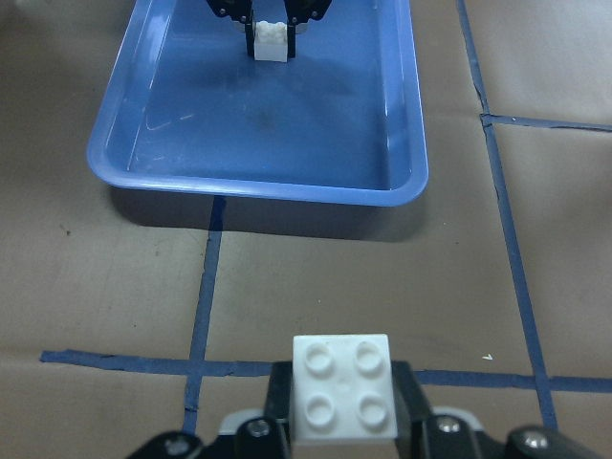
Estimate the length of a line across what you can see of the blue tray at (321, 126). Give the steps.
Real size ≈ 26.6 cm
Edges: (102, 102), (420, 102)
Size in pixels = 420 - 102 = 318 px
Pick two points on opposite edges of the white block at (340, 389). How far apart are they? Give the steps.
Real size ≈ 3.1 cm
Edges: (292, 390), (392, 388)
Size in pixels = sqrt((392 - 292)^2 + (390 - 388)^2) = 100 px
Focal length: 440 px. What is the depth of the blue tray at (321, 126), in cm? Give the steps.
Distance = focal length * real size / size in pixels = 440 * 26.6 / 318 = 36.8 cm
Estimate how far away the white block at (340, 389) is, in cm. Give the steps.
Distance = focal length * real size / size in pixels = 440 * 3.1 / 100 = 13.6 cm
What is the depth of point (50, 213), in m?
0.343
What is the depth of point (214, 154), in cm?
38.0
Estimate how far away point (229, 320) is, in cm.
31.3
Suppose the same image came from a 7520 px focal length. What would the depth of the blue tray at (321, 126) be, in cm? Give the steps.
Distance = focal length * real size / size in pixels = 7520 * 26.6 / 318 = 629.0 cm
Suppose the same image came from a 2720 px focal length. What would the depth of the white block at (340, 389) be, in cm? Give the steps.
Distance = focal length * real size / size in pixels = 2720 * 3.1 / 100 = 84.3 cm
